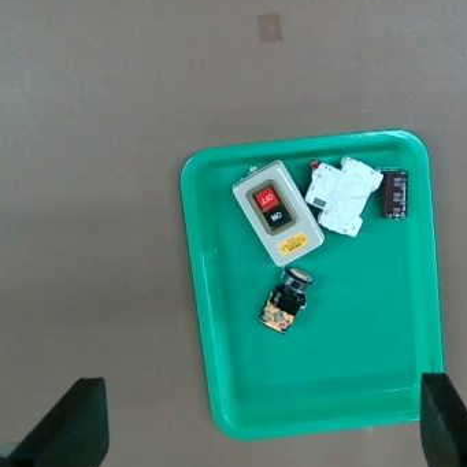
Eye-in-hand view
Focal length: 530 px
Operator: Given the gripper's current pointing direction, how far ahead of the fingertips is the yellow label?
A. 15.0 inches B. 30.8 inches
Robot: A. 15.0 inches
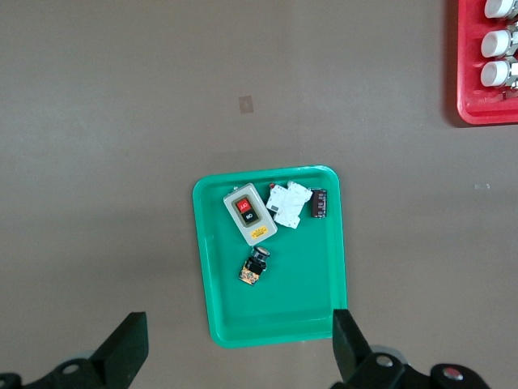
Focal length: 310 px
Operator: Given the gripper's current pointing direction, how far ahead of the fingertips is the yellow label near (261, 230)?
A. 7.5 inches B. 15.0 inches
Robot: B. 15.0 inches
